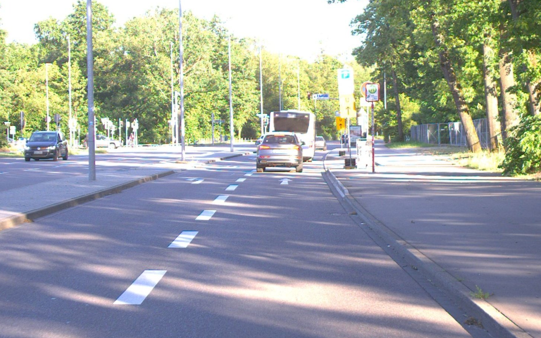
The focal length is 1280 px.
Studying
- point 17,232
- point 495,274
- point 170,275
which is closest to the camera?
point 495,274

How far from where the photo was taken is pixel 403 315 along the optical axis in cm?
1087

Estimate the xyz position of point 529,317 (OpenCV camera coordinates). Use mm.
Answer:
(2014, 1142, 9935)

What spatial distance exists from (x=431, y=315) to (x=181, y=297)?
243 cm

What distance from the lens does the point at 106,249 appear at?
54.6ft

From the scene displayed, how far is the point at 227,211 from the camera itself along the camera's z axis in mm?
24740

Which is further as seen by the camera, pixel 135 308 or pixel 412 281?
pixel 412 281

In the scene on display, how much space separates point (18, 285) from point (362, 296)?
3439 millimetres

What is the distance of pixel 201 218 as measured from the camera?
2262 centimetres

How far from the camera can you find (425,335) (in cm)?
985

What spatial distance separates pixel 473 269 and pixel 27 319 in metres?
5.09

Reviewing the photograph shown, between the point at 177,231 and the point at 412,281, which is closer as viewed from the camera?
the point at 412,281

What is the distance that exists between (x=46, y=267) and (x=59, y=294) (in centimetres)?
225

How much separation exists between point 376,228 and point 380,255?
441cm

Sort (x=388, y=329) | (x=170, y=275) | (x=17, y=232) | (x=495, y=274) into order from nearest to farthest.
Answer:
(x=388, y=329) → (x=495, y=274) → (x=170, y=275) → (x=17, y=232)

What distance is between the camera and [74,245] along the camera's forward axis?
17288mm

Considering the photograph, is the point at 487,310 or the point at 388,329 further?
the point at 487,310

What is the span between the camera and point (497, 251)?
15.0 m

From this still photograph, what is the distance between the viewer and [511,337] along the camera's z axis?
31.6 ft

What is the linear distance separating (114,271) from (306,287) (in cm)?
247

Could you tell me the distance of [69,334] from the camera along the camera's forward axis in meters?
9.72

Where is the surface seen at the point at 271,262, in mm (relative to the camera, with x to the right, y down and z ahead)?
(7, 1111, 15308)

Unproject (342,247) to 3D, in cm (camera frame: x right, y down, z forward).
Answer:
(98, 105, 1741)
